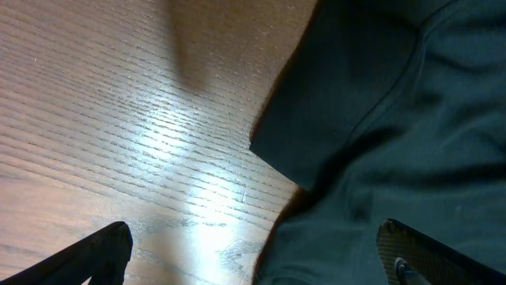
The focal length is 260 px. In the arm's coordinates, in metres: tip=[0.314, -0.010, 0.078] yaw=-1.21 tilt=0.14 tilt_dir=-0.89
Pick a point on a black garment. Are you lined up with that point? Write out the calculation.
Black garment: pixel (382, 130)
Where the gripper would land: (236, 140)
Error right in the picture ≈ 0.105 m
Error up in the picture ≈ 0.004 m
Picture right, in the arm's axes = (cos(yaw), sin(yaw)) = (cos(-1.21), sin(-1.21)) = (0.353, -0.936)
Picture up, in the arm's axes = (-sin(yaw), cos(yaw)) = (0.936, 0.353)
Move = error right · picture right + error up · picture up = 0.105 · (0.353, -0.936) + 0.004 · (0.936, 0.353) = (0.041, -0.097) m
Goal = tip + move = (0.314, -0.010) + (0.041, -0.097) = (0.355, -0.107) m
Distance to move = √(0.041² + (-0.097)²) = 0.105 m
Lined up (within 0.02 m)? 0.105 ≥ 0.02, so no
